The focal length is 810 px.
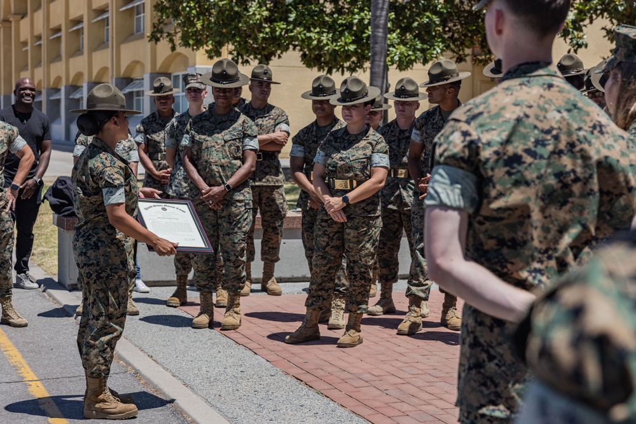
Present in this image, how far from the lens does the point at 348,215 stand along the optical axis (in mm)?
6965

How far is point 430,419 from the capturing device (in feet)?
16.7

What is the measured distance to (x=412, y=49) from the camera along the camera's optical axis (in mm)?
16766

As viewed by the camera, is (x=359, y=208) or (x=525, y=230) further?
(x=359, y=208)

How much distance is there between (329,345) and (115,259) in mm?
2525

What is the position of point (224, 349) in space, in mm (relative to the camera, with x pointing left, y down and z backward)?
(791, 1171, -6867)

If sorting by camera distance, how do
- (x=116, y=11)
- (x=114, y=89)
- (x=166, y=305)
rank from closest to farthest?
(x=114, y=89)
(x=166, y=305)
(x=116, y=11)

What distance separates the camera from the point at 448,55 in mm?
29219

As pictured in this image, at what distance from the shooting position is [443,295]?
9.20 metres

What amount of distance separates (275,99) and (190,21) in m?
12.6

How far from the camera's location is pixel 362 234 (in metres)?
6.96

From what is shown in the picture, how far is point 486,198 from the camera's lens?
90.6 inches

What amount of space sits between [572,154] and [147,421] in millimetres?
3751

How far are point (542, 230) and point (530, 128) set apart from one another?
29 centimetres

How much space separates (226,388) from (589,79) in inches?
164

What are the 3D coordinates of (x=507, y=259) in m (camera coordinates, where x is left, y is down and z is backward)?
(-0.55, 0.14, -2.34)

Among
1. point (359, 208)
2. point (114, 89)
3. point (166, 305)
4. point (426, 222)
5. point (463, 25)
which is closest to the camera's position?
point (426, 222)

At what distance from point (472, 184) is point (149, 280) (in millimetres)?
7919

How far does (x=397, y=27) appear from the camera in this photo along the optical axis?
1730cm

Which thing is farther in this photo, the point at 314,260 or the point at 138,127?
the point at 138,127

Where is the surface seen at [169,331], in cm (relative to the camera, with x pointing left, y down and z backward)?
(138, 111, -754)

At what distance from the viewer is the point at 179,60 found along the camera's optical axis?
31.8 m

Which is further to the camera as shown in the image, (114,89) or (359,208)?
(359,208)
